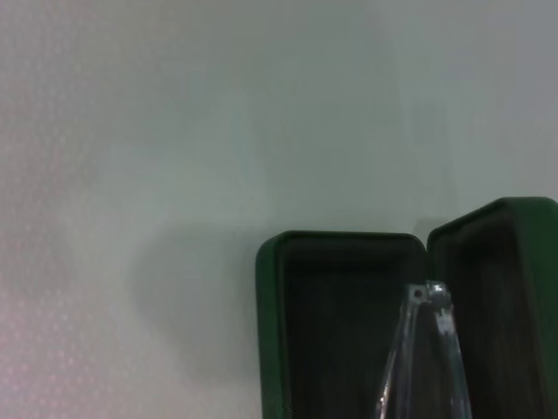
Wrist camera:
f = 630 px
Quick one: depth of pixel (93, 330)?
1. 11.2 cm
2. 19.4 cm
2. 19.4 cm
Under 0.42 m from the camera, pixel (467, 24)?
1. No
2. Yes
2. Yes
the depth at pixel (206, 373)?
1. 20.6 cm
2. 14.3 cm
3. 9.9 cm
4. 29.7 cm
1. 20.6 cm
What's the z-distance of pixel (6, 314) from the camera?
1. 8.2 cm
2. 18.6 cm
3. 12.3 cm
2. 18.6 cm
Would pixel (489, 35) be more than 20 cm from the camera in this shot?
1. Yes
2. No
1. Yes
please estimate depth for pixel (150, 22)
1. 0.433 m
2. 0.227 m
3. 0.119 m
2. 0.227 m
